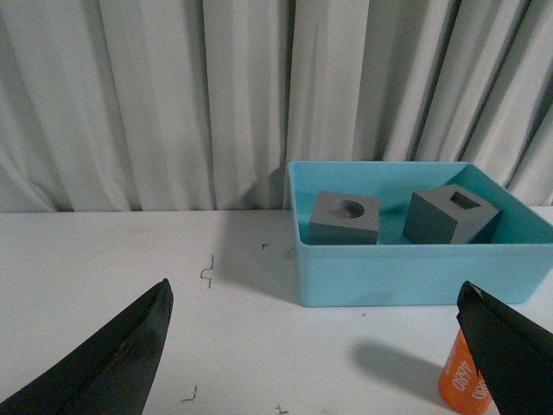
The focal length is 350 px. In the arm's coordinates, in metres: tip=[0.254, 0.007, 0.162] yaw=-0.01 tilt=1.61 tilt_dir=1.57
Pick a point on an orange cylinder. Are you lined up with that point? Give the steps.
Orange cylinder: pixel (462, 380)
Where the gripper would land if lowered straight down: below the picture
Offset right in the picture: about 0.166 m
Offset up in the picture: about 0.122 m
Picture right, in the arm's axes = (cos(yaw), sin(yaw)) = (cos(-0.01), sin(-0.01)) = (1.000, -0.010)
Picture up, in the arm's axes = (-sin(yaw), cos(yaw)) = (0.010, 1.000)
Move = offset right * picture right + offset up * picture up = 0.166 * (1.000, -0.010) + 0.122 * (0.010, 1.000) = (0.167, 0.120) m
Goal = tip + move = (0.254, 0.007) + (0.167, 0.120) = (0.421, 0.127) m
Distance to move = sqrt(0.167^2 + 0.120^2) = 0.206 m
Lined up (within 0.02 m)? 0.206 >= 0.02, so no
